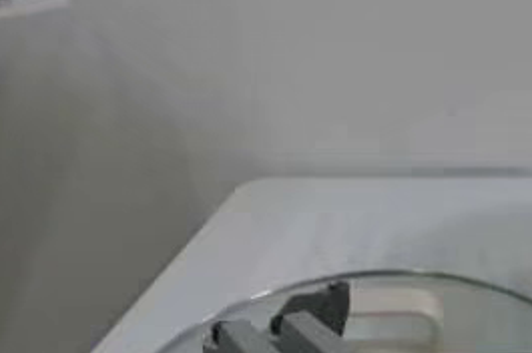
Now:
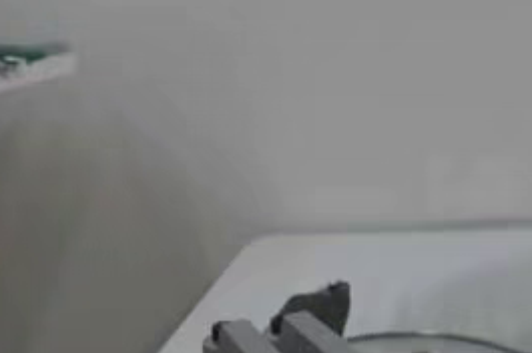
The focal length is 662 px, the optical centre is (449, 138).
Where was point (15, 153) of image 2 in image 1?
[6, 88]
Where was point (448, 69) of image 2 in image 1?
[445, 14]
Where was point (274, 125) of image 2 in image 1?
[268, 66]
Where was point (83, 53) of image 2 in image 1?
out of view
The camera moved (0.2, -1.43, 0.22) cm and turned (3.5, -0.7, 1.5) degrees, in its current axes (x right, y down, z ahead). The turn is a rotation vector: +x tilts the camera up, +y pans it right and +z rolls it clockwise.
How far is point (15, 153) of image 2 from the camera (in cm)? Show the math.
Match in image 1: (6, 88)
Lens distortion: too large to triangulate
Depth ≈ 70.8 cm
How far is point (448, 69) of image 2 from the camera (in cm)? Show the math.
Match in image 1: (445, 14)
Lens distortion: small
Without the rotation = (445, 14) rotated by (-3.5, 0.7, -1.5) degrees = (450, 55)
Disparity in y = 55 - 69 = -14 px
Pixels from centre = 55 - 138 = -83 px
Depth = (focal length * move down - pixels from centre * move ahead) / disparity = (662 * (-1.43) - (-83) * 0.22) / (-14) = (-946.66 - (-18.26)) / (-14) = -928.4 / (-14) = 66.3 cm
